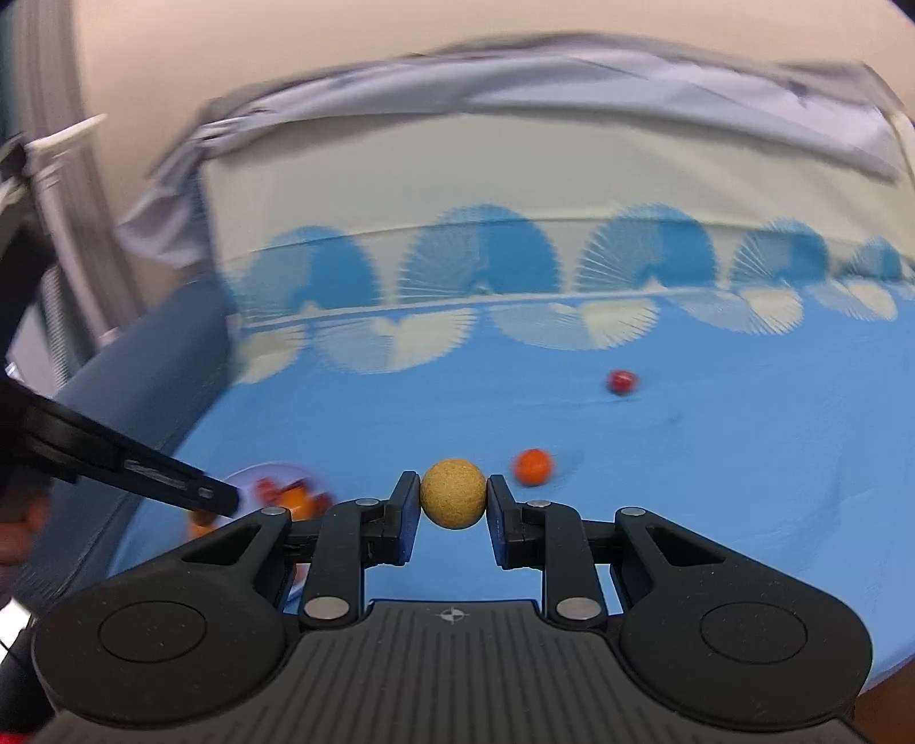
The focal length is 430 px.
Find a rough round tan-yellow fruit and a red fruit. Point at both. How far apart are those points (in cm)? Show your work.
Rough round tan-yellow fruit: pixel (452, 489), depth ≈ 13.0 cm
Red fruit: pixel (624, 380), depth ≈ 48.8 cm
Difference across the image ≈ 20.8 cm
Depth difference = 48.8 - 13.0 = 35.8 cm
Distance = √(difference across the image² + depth difference²) = √(20.8² + 35.8²) = 41.4 cm
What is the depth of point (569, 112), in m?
0.581
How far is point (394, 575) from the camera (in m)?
0.347
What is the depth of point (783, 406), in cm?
41.3
